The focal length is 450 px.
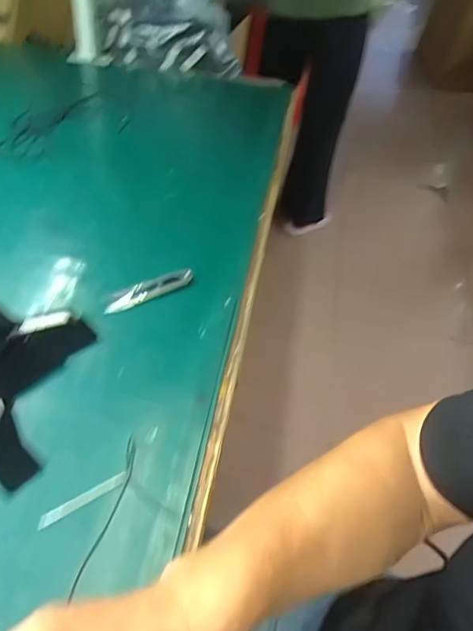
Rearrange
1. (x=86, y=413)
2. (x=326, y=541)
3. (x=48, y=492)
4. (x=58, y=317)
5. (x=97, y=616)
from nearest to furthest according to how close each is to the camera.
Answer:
(x=97, y=616), (x=326, y=541), (x=48, y=492), (x=86, y=413), (x=58, y=317)

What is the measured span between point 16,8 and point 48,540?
3.531 feet

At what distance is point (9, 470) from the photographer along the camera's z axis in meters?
0.353

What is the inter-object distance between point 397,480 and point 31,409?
11.94 inches

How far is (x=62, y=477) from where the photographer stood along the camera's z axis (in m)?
0.357

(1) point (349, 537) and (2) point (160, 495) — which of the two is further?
(2) point (160, 495)

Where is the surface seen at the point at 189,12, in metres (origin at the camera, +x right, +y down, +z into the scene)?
(-0.092, -0.592, 0.857)

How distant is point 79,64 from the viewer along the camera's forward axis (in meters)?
0.879

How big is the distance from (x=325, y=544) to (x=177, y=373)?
19.6 centimetres

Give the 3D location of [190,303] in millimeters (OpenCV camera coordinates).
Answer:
(-52, -13, 500)

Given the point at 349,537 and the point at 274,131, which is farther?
the point at 274,131

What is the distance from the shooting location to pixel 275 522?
0.965 ft

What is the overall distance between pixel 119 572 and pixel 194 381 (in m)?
0.165

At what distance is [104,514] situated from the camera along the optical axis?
1.130 feet

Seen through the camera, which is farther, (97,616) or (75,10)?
(75,10)

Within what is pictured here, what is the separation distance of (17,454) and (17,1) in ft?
3.289

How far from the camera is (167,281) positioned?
1.659 feet

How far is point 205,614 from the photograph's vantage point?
0.802 ft

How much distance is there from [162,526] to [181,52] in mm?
848

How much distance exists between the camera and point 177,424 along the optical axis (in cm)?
39.1

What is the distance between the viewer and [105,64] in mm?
888

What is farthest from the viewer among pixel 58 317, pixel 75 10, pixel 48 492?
pixel 75 10

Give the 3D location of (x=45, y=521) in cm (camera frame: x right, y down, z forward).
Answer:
(-14.4, 15.4, 33.5)
